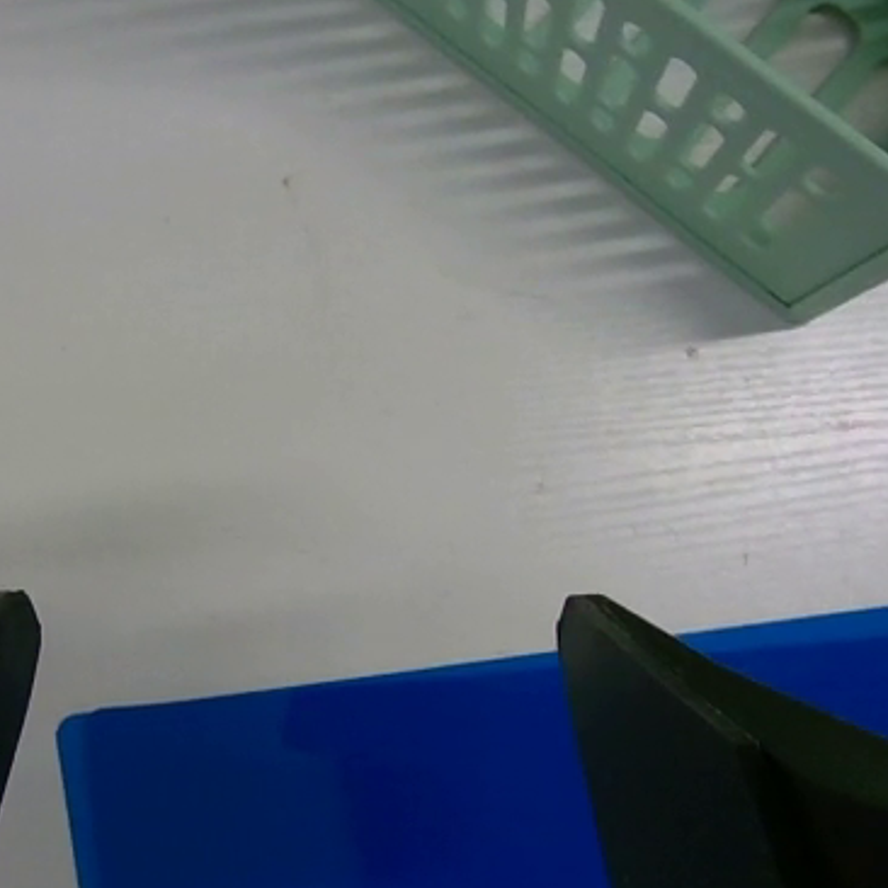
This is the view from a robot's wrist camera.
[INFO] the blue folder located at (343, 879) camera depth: 10.5 in
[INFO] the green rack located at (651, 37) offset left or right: Right by 2.7 in
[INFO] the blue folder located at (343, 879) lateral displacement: Right by 0.4 in
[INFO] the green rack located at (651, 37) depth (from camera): 7.3 in
